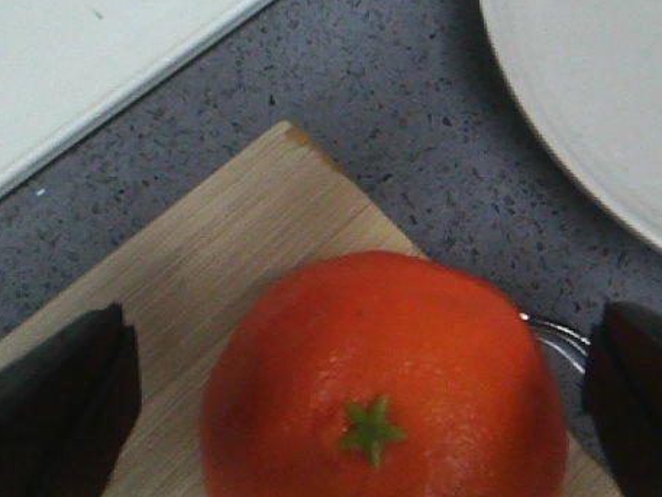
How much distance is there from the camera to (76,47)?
204mm

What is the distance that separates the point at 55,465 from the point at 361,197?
4.18 inches

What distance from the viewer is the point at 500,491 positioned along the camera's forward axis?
11.9 centimetres

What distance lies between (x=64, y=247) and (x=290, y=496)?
0.10 metres

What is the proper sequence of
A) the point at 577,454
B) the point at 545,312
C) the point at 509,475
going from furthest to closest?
the point at 545,312
the point at 577,454
the point at 509,475

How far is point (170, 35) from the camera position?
0.673 ft

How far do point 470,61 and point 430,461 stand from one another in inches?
5.27

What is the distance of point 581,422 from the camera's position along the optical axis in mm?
182

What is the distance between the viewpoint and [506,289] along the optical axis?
0.644 feet

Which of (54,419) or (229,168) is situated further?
(229,168)

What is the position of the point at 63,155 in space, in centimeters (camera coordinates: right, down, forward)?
(-7.3, -2.6, 19.8)

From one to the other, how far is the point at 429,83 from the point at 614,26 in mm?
62

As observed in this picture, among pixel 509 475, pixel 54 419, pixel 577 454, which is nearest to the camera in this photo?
pixel 54 419

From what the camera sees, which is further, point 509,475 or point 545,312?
point 545,312

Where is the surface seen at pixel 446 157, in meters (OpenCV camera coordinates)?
(0.034, -0.026, 0.205)

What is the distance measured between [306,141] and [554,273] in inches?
3.07

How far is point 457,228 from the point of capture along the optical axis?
0.654 ft

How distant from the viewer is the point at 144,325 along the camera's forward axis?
17.5 centimetres

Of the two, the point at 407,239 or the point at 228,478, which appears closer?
the point at 228,478

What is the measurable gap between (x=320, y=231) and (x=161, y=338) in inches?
1.81

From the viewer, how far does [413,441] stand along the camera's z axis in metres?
0.12

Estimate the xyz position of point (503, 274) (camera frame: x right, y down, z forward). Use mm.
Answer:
(48, 7, 197)

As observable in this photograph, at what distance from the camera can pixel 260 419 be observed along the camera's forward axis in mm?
124
